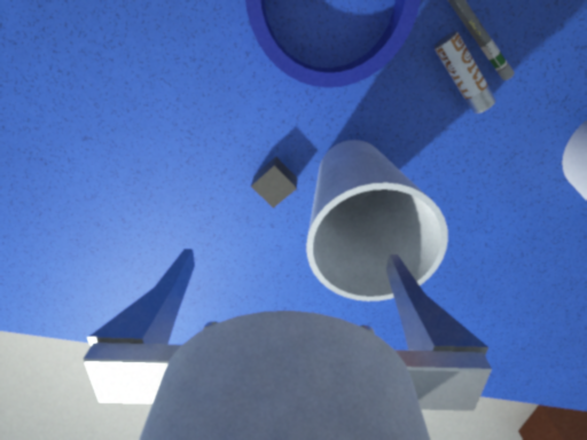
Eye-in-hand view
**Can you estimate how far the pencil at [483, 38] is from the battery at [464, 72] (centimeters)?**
approx 2.2 centimeters

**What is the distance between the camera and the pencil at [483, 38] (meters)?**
0.216 meters from the camera.

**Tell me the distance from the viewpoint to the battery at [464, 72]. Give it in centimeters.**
21.9 centimeters or so.

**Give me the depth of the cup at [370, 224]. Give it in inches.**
It's roughly 9.6 inches from the lens.

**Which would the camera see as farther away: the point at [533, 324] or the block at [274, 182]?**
The point at [533, 324] lies farther out.

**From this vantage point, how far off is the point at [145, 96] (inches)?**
Close to 9.5 inches.

